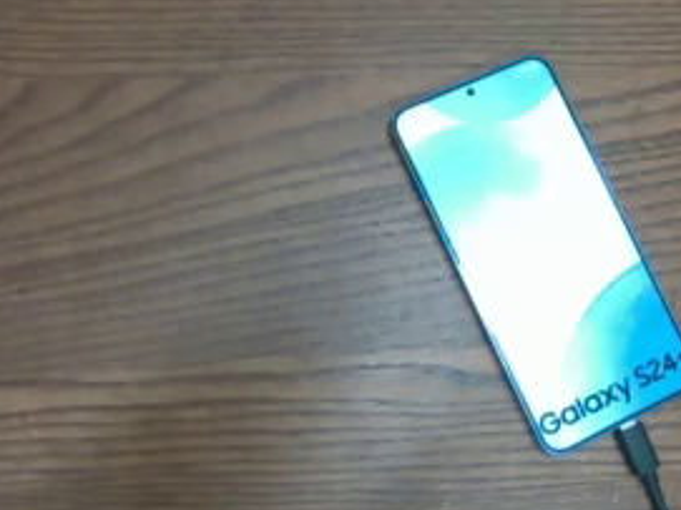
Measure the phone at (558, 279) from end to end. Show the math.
Actual size ≈ 15.7 cm
Opposite edges: (463, 83), (626, 419)
Apparent size = √((626 − 463)² + (419 − 83)²) = 373 px
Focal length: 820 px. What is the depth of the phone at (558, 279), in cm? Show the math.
Distance from the camera = focal length × actual size / apparent size = 820 × 15.7 / 373 = 34.5 cm
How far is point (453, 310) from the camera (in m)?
0.34
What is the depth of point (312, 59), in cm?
34.8
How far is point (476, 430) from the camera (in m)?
0.34
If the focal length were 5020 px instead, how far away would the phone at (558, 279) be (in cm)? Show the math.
Distance from the camera = focal length × actual size / apparent size = 5020 × 15.7 / 373 = 211.3 cm
